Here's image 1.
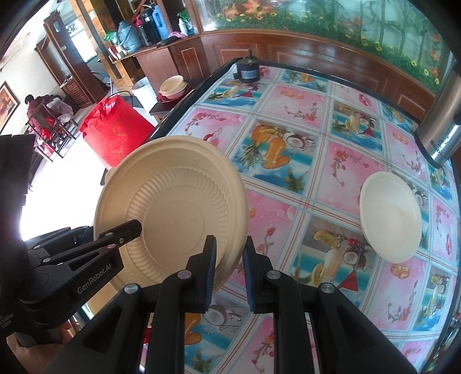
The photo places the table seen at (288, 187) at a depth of 0.249m.
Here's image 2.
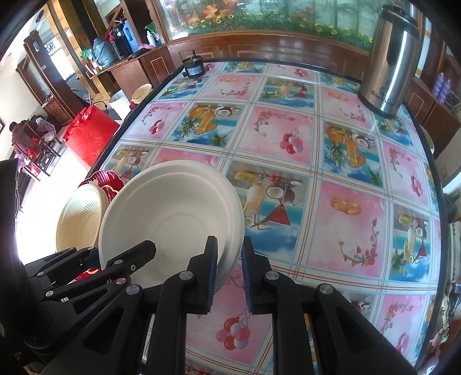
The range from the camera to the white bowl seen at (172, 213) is 0.171m.
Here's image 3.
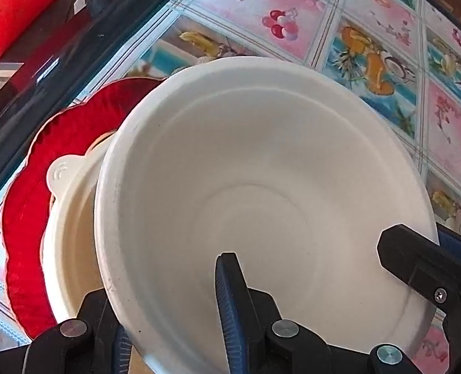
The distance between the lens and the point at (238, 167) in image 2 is 0.273m.
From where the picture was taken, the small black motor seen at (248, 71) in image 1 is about 0.353m away.
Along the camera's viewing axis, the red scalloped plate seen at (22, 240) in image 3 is 0.148m out.
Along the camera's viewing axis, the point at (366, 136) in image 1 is 0.265m out.
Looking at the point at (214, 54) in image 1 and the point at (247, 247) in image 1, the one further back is the point at (214, 54) in image 1.
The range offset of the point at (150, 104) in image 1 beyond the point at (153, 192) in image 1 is 1.351m.
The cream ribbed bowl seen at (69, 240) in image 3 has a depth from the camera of 0.138m.
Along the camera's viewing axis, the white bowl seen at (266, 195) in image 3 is 0.155m out.
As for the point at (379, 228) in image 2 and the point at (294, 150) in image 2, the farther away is the point at (294, 150) in image 2.
